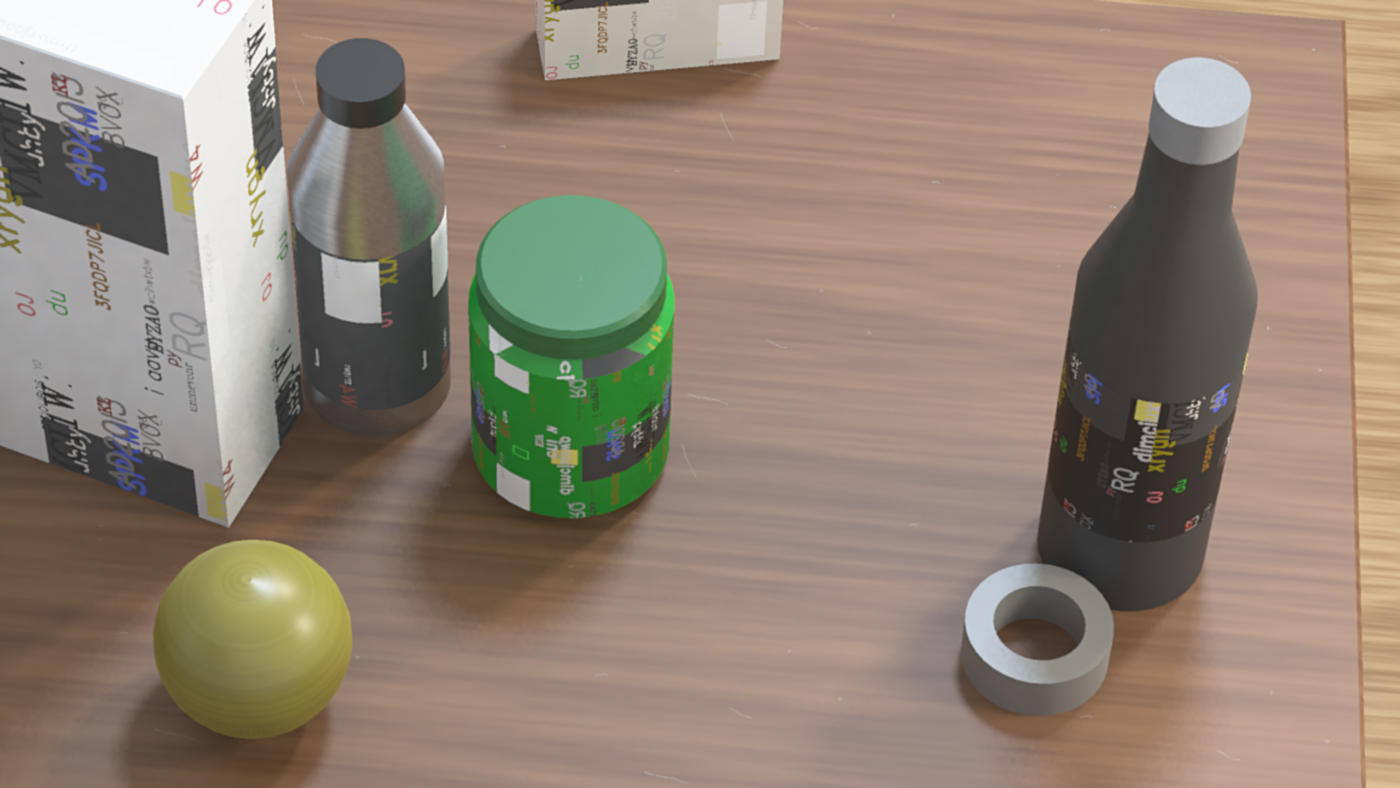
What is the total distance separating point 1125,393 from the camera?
1294 millimetres

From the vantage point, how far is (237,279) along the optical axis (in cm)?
132.2

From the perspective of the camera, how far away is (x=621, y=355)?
133.8 cm

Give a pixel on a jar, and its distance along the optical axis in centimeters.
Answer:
[571, 356], 133.0 centimeters

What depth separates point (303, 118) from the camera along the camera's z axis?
1.523 meters

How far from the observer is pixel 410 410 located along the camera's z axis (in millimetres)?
1417

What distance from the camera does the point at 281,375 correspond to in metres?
1.394

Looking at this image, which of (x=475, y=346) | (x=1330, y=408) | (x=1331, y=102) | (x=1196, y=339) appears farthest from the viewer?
(x=1331, y=102)

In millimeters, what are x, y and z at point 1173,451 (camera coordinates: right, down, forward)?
(158, 19, 1313)

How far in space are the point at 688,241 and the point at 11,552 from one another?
0.283 meters

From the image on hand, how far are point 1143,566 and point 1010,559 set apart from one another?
0.180 feet

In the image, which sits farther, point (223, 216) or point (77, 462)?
point (77, 462)

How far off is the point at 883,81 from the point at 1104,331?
0.289 m

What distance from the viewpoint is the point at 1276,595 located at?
54.64 inches

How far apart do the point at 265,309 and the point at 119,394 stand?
5.9cm

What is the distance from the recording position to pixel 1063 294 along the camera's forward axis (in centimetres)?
147.6

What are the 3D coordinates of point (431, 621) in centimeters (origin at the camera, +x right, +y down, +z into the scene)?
(-9.4, 7.9, 137.0)

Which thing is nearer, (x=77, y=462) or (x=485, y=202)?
(x=77, y=462)
